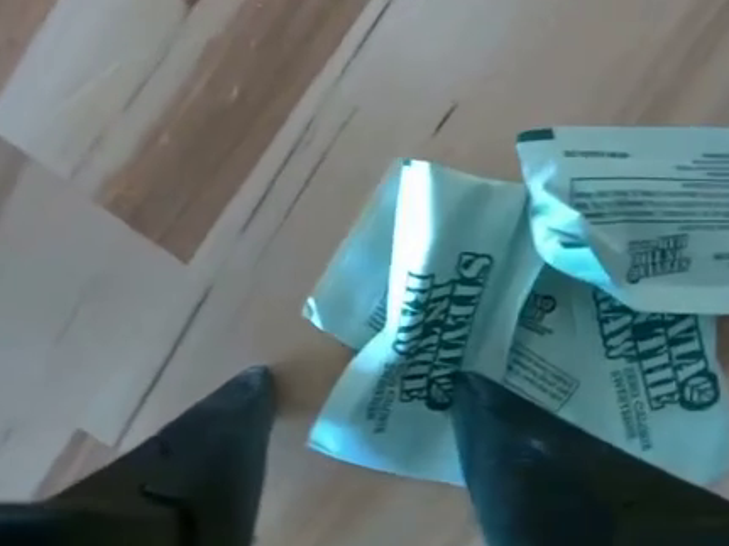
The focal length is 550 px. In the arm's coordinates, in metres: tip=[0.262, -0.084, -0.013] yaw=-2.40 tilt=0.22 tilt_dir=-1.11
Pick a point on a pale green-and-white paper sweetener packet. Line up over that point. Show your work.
Pale green-and-white paper sweetener packet: pixel (613, 365)
Where the gripper would land: (369, 401)
Error right in the image ≈ 0.044 m
Error up in the image ≈ 0.008 m
Image right, in the arm's axes = (cos(yaw), sin(yaw)) = (cos(-2.40), sin(-2.40)) = (-0.737, -0.675)
Image up, in the arm's axes = (-sin(yaw), cos(yaw)) = (0.675, -0.737)
Move = error right * image right + error up * image up = 0.044 * (-0.737, -0.675) + 0.008 * (0.675, -0.737) = (-0.027, -0.036) m
New position = tip + move = (0.262, -0.084) + (-0.027, -0.036) = (0.235, -0.120) m
Length of the move = sqrt((-0.027)^2 + (-0.036)^2) = 0.045 m
Already lined up (within 0.02 m)? 0.045 >= 0.02, so no
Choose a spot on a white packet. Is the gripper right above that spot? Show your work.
White packet: pixel (670, 205)
Where the gripper would land: (369, 401)
Error right in the image ≈ 0.051 m
Error up in the image ≈ 0.038 m
Image right, in the arm's axes = (cos(yaw), sin(yaw)) = (cos(-2.40), sin(-2.40)) = (-0.737, -0.675)
Image up, in the arm's axes = (-sin(yaw), cos(yaw)) = (0.675, -0.737)
Move = error right * image right + error up * image up = 0.051 * (-0.737, -0.675) + 0.038 * (0.675, -0.737) = (-0.012, -0.062) m
New position = tip + move = (0.262, -0.084) + (-0.012, -0.062) = (0.250, -0.146) m
Length of the move = sqrt((-0.012)^2 + (-0.062)^2) = 0.063 m
Lined up (within 0.02 m)? 0.063 >= 0.02, so no
